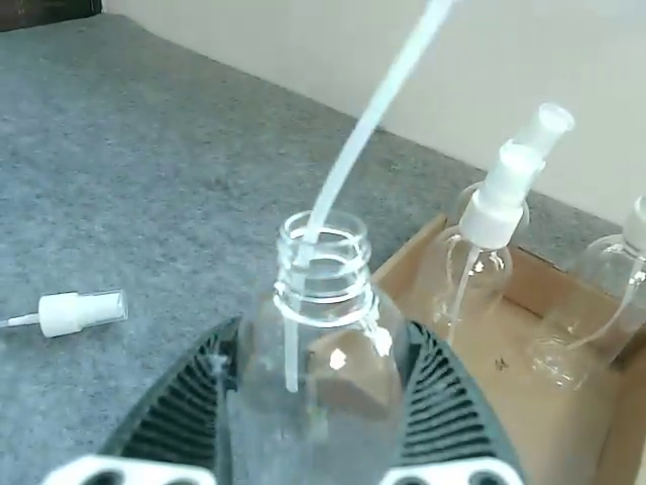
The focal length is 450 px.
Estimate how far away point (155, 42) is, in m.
0.598
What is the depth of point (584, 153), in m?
0.404
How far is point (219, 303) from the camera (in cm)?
28.7
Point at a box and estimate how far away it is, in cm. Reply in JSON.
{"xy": [579, 437], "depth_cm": 25.0}
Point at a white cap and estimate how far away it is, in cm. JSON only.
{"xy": [66, 313], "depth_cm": 24.7}
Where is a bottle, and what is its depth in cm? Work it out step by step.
Position in the image: (326, 426)
Edges: (237, 348), (408, 348)
Size in pixels = 408 − 237 = 171 px
Actual size ≈ 4.0 cm
Depth = focal length × actual size / size in pixels = 450 × 4.0 / 171 = 10.5 cm
